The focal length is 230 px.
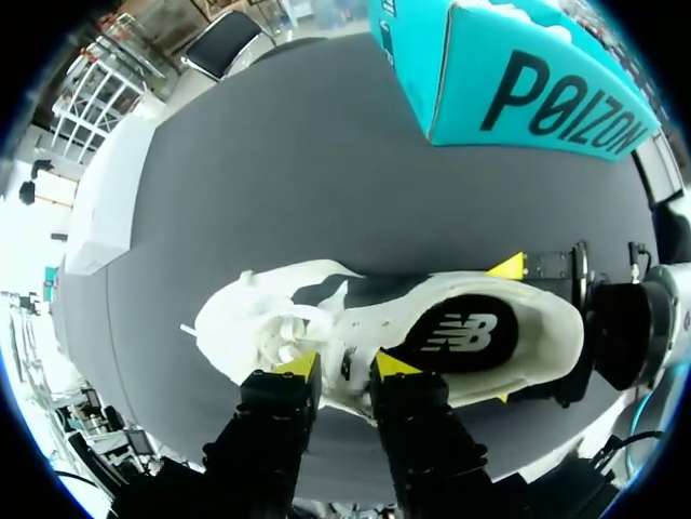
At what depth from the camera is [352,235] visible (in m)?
0.205

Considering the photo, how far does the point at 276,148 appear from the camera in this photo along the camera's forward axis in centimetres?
23.1

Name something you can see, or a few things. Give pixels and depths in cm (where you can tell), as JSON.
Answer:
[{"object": "shoe", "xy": [249, 325]}, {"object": "black insole", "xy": [459, 336], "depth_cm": 14.9}, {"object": "shoebox", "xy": [518, 76]}]

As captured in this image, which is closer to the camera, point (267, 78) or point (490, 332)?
point (490, 332)

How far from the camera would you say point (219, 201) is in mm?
238

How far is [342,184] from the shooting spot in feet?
0.694

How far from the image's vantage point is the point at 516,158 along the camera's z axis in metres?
0.180

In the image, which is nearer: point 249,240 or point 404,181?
point 404,181

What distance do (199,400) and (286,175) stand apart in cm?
31.3

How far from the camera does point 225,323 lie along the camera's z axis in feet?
0.527

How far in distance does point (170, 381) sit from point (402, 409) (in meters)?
0.357

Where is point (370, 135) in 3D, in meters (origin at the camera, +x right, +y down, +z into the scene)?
(0.026, -0.136, 0.212)

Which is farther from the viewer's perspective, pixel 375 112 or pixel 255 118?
pixel 255 118

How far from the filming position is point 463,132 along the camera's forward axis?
0.563ft

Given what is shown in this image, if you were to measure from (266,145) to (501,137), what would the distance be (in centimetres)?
26.7

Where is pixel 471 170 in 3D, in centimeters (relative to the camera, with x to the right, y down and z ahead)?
(12.5, -9.5, 19.0)

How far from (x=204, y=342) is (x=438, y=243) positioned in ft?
0.741

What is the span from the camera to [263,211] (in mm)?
224
